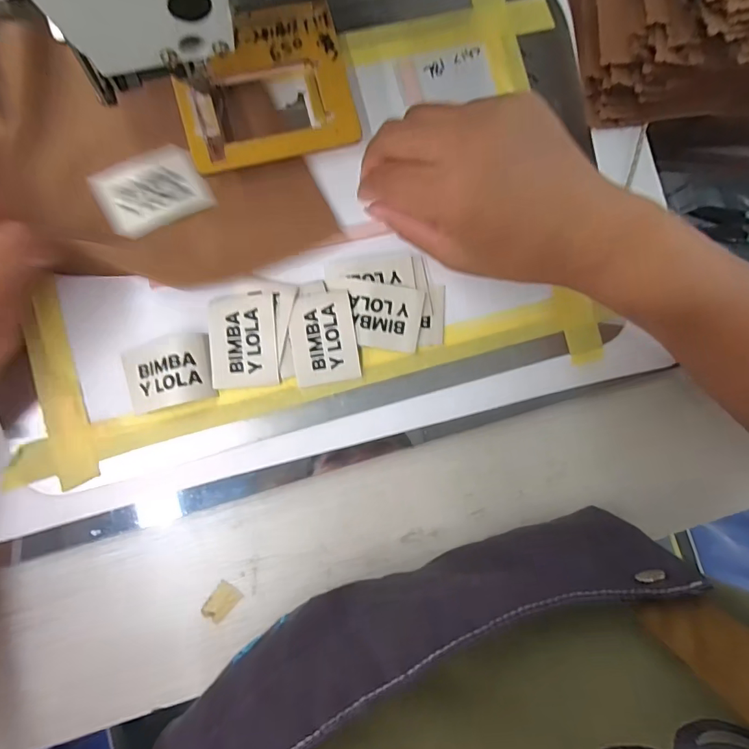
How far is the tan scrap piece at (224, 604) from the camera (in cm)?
29.2
